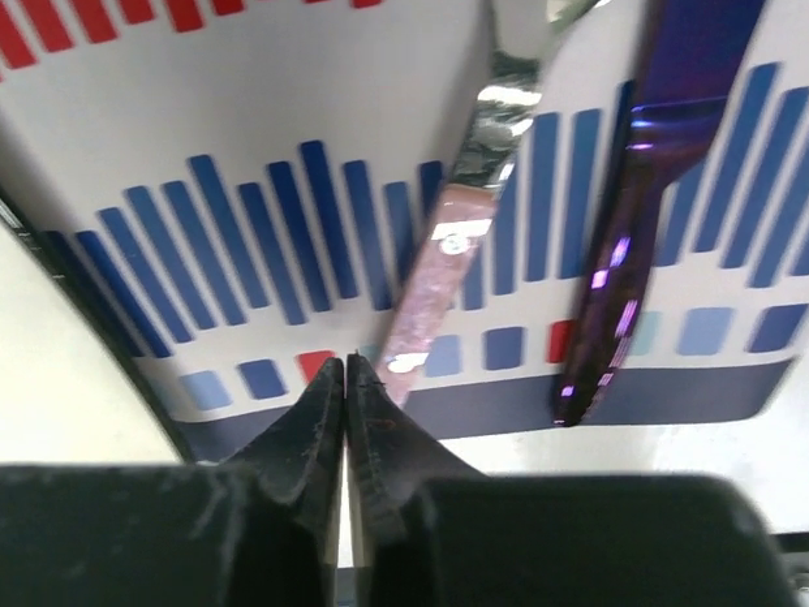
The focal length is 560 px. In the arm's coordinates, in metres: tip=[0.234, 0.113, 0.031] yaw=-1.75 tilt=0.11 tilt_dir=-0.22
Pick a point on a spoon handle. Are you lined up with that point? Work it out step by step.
Spoon handle: at (435, 283)
Going straight down, the gripper lands at: (345, 327)
Offset right in the image ≈ 0.023 m
Offset up in the image ≈ 0.024 m
Image right, in the arm's axes = (cos(yaw), sin(yaw)) = (cos(-1.75), sin(-1.75)) = (-0.178, -0.984)
Image up, in the arm's axes = (-sin(yaw), cos(yaw)) = (0.984, -0.178)
Move = offset right × image right + offset up × image up = 0.023 × (-0.178, -0.984) + 0.024 × (0.984, -0.178) = (0.020, -0.027) m
Goal = tip + move = (0.234, 0.113) + (0.020, -0.027) = (0.254, 0.086) m
Distance to move = √(0.020² + (-0.027)²) = 0.034 m
Lined up (within 0.02 m)? 0.034 ≥ 0.02, so no
